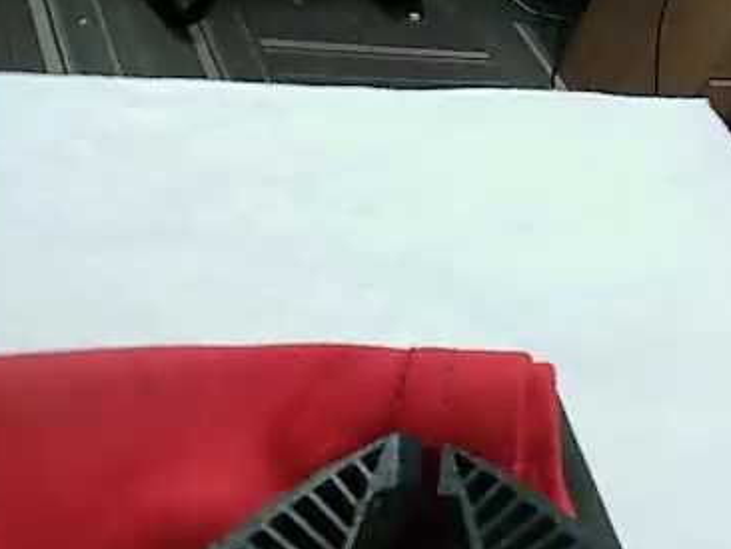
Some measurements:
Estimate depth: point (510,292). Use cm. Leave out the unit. 26.2
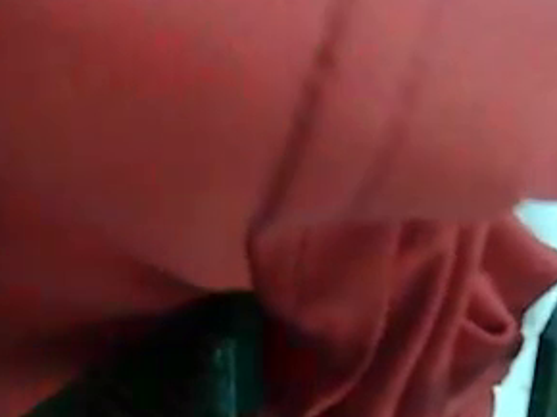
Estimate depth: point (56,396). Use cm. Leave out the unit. 10.4
